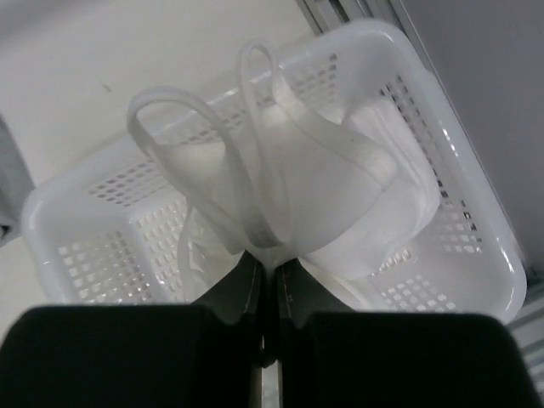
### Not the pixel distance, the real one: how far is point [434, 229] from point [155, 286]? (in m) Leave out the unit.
0.294

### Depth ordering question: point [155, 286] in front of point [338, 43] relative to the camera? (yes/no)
No

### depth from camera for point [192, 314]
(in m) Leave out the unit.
0.035

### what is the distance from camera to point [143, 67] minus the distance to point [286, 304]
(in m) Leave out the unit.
0.291

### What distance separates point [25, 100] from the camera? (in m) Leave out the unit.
0.375

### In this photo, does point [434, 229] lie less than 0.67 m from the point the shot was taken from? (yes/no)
Yes

